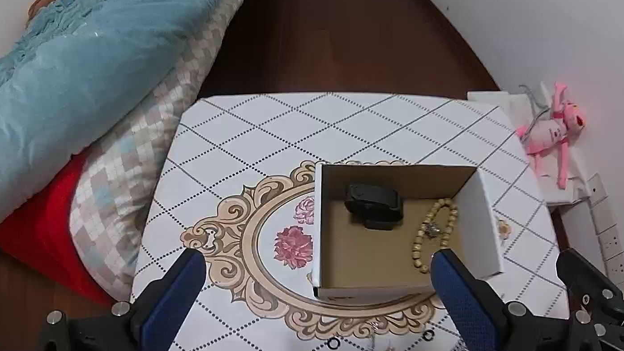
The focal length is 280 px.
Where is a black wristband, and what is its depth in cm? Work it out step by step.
Pixel: (375, 204)
Edges: (344, 203), (403, 211)
Size in the image = sqrt((403 - 344)^2 + (211 - 203)^2) = 60 px
Physical size: about 6.2 cm
Distance from the camera = focal length * physical size / size in the image = 280 * 6.2 / 60 = 28.9 cm
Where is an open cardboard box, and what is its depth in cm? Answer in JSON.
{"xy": [487, 224], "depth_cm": 23.8}
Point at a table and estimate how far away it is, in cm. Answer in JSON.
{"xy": [314, 121], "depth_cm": 38.9}
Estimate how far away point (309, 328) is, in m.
0.246
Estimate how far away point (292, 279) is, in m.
0.274
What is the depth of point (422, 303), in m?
0.255
